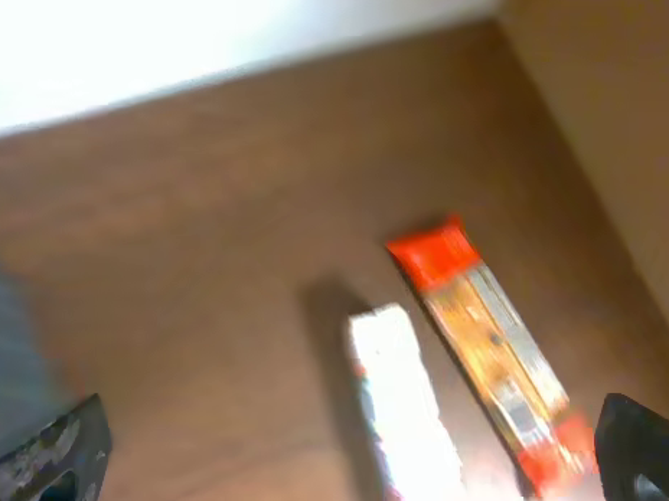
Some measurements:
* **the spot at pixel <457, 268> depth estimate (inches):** 19
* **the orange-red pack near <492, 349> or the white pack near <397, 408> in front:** white pack
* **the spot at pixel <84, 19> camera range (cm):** 41
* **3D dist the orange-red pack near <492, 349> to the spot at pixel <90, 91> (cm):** 49
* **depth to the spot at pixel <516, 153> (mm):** 581
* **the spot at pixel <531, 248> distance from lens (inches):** 21
